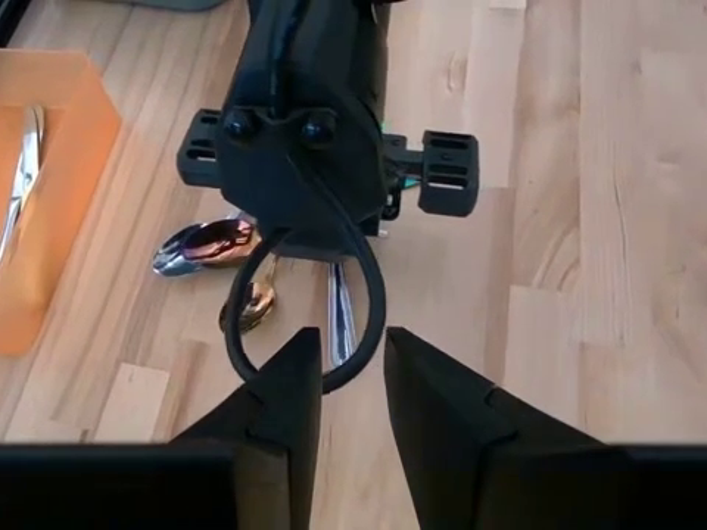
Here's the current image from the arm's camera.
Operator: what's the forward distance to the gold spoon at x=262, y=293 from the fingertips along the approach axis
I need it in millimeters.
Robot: 229
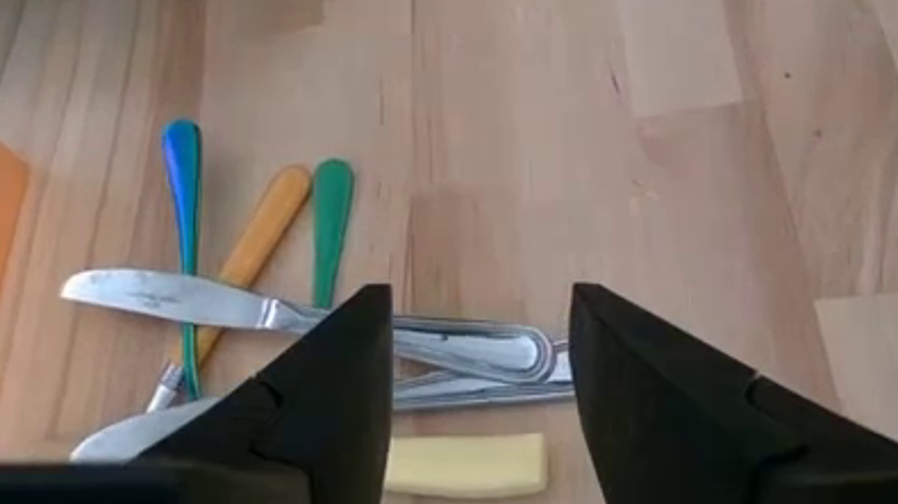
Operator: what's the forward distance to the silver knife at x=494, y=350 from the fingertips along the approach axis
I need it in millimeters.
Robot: 129
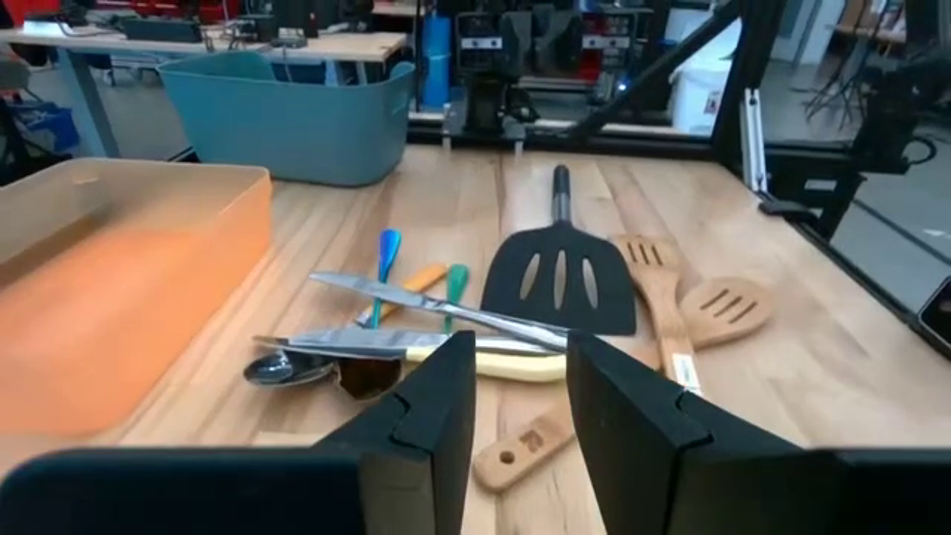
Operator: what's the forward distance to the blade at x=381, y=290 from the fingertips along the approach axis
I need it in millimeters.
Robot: 245
